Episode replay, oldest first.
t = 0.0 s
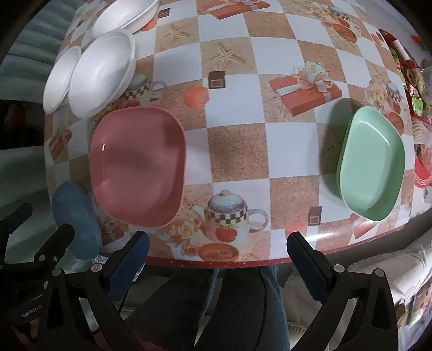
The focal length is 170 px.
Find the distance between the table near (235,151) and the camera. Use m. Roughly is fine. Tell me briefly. Relative to the camera, the table near (235,151) sits at a depth of 0.22 meters.
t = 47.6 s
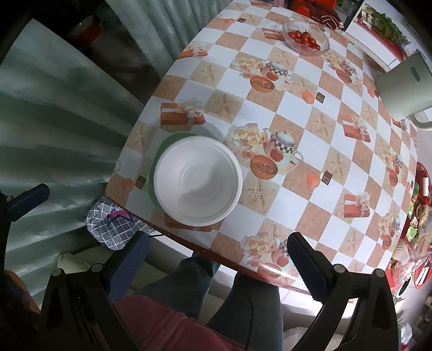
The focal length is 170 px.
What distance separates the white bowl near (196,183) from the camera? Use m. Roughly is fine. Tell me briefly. From where the picture was taken, the white bowl near (196,183) is about 0.26 meters away.
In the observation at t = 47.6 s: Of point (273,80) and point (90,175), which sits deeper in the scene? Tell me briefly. Of point (273,80) and point (90,175), the more remote from the camera is point (90,175).
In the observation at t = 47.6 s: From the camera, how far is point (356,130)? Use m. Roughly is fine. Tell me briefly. The camera is separated from point (356,130) by 0.23 meters.
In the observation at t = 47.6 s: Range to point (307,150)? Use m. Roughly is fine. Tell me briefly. The camera sees point (307,150) at a depth of 0.25 meters.
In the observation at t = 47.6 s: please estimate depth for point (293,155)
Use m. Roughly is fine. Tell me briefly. The camera is separated from point (293,155) by 0.26 meters.
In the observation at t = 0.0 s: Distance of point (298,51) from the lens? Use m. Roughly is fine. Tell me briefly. From the lens, point (298,51) is about 0.18 meters away.
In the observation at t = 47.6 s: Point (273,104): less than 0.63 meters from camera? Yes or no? Yes.
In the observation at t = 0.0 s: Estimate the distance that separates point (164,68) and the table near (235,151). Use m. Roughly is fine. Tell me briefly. distance from point (164,68) to the table near (235,151) is roughly 0.17 meters
